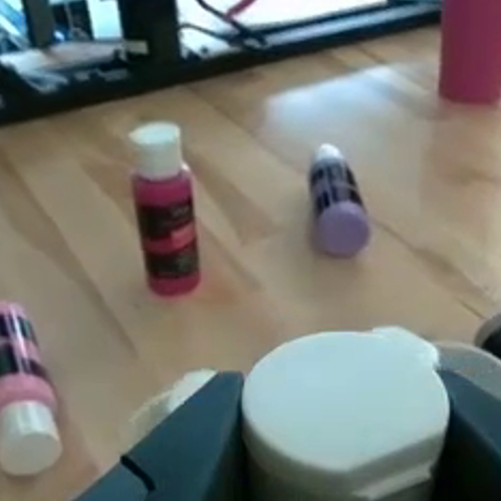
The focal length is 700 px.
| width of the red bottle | 1.2 in. |
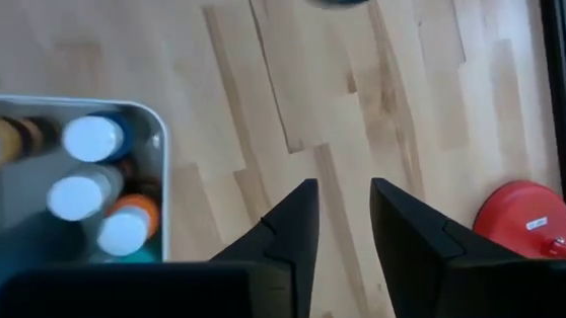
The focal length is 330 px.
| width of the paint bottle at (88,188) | 1.1 in. |
